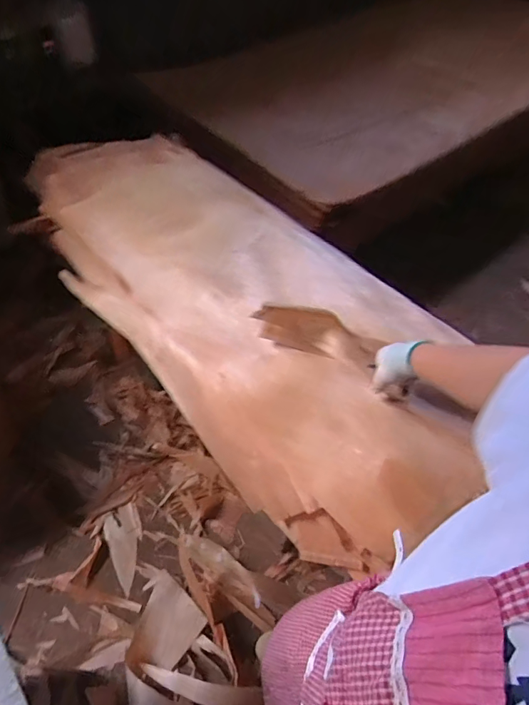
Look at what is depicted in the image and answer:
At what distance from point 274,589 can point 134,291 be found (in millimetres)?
1014

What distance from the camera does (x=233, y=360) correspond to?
0.895 meters

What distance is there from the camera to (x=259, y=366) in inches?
34.25

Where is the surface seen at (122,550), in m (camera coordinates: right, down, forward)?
(-0.488, 0.678, 1.318)

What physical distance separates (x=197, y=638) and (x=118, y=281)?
3.432ft

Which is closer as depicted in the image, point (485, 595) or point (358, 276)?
point (485, 595)

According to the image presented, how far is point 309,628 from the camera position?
0.591m

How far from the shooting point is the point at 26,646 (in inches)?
43.47

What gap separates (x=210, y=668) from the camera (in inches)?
42.47

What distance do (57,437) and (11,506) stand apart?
310 millimetres

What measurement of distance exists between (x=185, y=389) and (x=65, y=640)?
917mm

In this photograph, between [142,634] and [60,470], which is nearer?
[142,634]

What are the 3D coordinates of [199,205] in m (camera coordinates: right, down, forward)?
(-0.177, -0.376, 1.191)

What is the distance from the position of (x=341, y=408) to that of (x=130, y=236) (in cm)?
77.6

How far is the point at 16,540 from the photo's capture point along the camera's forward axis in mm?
1332

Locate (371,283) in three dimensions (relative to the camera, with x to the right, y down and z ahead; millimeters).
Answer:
(239, -145, 1025)

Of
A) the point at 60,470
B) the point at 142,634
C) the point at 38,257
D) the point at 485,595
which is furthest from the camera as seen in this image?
the point at 38,257

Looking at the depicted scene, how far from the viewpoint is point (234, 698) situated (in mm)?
1012

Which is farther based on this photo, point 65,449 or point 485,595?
point 65,449

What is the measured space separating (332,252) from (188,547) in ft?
3.350

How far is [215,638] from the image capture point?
3.711 ft

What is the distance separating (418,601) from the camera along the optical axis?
261 millimetres

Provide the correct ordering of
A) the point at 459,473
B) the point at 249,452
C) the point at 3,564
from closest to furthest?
1. the point at 459,473
2. the point at 249,452
3. the point at 3,564
